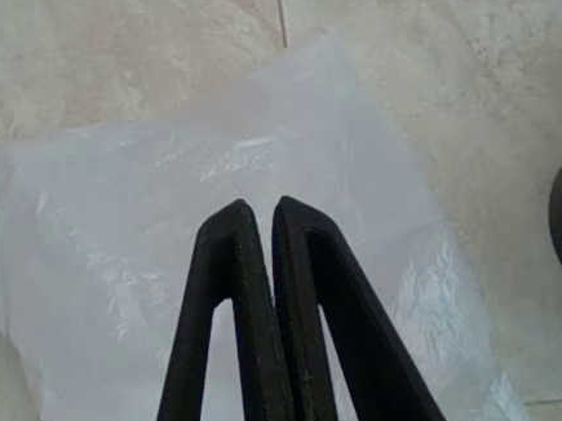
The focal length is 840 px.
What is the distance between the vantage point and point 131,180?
23.66 inches

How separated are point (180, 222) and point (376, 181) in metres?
0.168

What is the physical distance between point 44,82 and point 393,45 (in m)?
0.330

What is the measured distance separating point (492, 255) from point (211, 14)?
34.3 centimetres

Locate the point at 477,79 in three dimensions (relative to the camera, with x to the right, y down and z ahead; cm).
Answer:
(17.9, -12.2, 83.0)

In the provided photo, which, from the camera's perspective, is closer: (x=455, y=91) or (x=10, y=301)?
(x=10, y=301)

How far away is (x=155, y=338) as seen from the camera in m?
0.518

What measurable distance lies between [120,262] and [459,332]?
272 mm

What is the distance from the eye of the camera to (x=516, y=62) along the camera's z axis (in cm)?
84.4

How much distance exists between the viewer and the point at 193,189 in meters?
0.610

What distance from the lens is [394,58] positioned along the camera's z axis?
2.715 ft

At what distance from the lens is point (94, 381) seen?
51.1 centimetres

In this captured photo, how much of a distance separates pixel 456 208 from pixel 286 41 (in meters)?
0.223

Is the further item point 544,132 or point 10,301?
point 544,132

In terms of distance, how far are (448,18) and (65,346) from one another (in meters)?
0.521

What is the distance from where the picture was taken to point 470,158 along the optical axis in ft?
2.607

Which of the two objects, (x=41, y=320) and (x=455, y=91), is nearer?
(x=41, y=320)

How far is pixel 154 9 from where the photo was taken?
814 mm

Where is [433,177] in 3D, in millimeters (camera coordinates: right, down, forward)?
(132, -28, 781)

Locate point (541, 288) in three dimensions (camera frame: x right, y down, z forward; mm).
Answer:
(218, 68, 749)

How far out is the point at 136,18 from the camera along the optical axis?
31.76 inches
